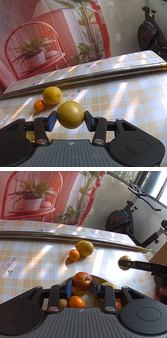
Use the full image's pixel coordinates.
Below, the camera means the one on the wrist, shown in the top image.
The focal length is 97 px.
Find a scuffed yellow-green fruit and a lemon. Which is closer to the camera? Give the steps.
Scuffed yellow-green fruit: pixel (70, 116), depth ≈ 11.7 cm
Lemon: pixel (52, 95), depth ≈ 27.4 cm
Compare the depths: 11.7 < 27.4
Closer to the camera: scuffed yellow-green fruit
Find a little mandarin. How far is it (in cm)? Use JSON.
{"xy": [39, 105], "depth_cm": 28.7}
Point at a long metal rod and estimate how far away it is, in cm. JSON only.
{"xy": [88, 76], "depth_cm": 30.6}
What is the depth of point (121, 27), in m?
0.960
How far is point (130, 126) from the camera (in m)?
0.071
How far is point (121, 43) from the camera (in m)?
1.129
